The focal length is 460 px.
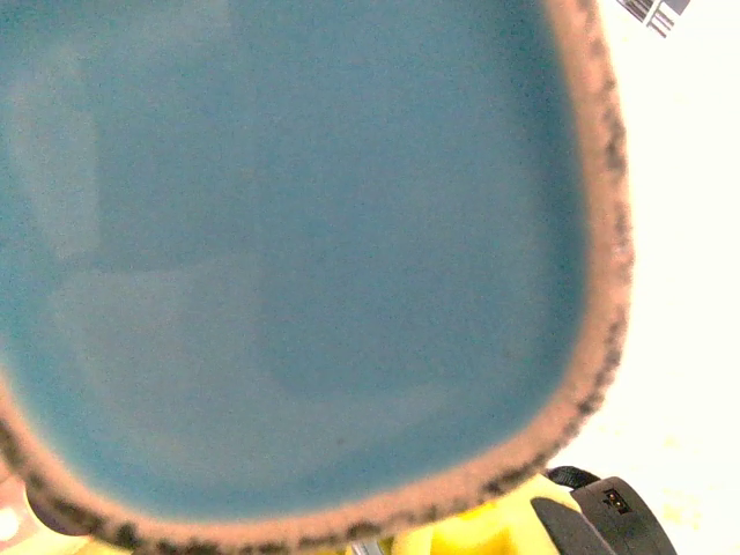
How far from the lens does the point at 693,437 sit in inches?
23.57

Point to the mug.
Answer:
(290,256)

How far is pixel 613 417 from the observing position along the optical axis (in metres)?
0.62

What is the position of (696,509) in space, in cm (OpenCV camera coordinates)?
(43.5, 30.2, 59.1)

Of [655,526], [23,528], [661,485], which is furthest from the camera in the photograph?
[661,485]

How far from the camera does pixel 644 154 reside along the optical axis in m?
0.64

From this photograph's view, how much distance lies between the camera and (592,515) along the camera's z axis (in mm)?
212

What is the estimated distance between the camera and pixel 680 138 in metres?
0.63

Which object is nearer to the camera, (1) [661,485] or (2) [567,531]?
(2) [567,531]

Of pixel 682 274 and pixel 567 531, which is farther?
pixel 682 274

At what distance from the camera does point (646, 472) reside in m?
0.61

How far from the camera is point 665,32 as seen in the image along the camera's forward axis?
0.64 m

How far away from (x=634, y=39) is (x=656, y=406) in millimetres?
522

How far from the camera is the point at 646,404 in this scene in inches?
24.25

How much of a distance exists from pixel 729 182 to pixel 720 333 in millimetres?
205

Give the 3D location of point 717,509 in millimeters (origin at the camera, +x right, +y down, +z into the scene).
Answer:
(458, 299, 586)

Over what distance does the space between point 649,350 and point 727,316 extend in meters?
0.11

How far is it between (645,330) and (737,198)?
21.2 centimetres
